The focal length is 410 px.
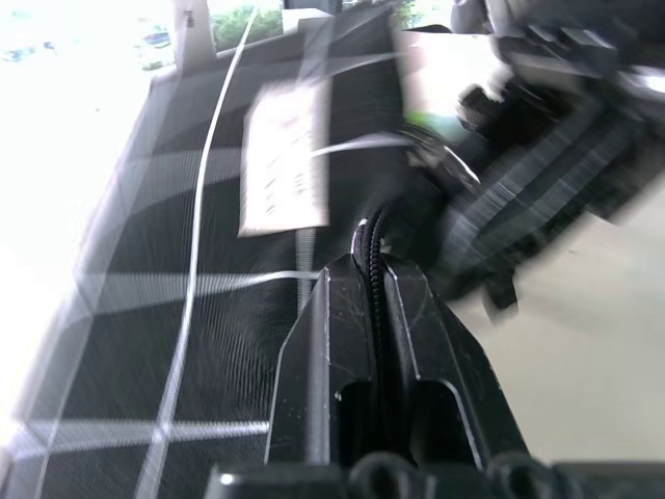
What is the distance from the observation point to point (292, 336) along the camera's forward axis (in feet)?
0.223

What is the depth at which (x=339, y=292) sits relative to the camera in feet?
0.237

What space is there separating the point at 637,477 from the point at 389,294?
4.2 cm

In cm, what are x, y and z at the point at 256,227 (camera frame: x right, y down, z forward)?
(-2.4, -0.7, 12.7)

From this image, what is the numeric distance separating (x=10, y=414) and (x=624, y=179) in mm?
173

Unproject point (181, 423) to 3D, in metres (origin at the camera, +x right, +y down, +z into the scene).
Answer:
(-0.037, 0.043, 0.100)

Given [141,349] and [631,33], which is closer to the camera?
[631,33]

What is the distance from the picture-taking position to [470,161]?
11.6 cm

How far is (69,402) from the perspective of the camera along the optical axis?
11.3cm

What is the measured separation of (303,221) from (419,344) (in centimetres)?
6.8

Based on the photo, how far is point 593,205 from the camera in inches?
3.85

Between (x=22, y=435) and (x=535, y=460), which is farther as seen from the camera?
(x=22, y=435)

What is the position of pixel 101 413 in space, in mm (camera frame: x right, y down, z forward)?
(-62, 43, 108)

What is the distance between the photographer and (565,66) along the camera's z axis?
103 mm

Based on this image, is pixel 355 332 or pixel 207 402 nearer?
pixel 355 332

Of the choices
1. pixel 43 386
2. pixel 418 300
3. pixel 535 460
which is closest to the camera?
pixel 535 460

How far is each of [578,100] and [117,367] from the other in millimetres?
143

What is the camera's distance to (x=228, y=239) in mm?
129

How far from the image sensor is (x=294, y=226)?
0.123 metres

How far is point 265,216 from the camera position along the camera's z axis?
0.420ft

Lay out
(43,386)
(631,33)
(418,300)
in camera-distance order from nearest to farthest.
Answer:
(418,300) < (631,33) < (43,386)

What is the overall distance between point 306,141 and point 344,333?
94 mm
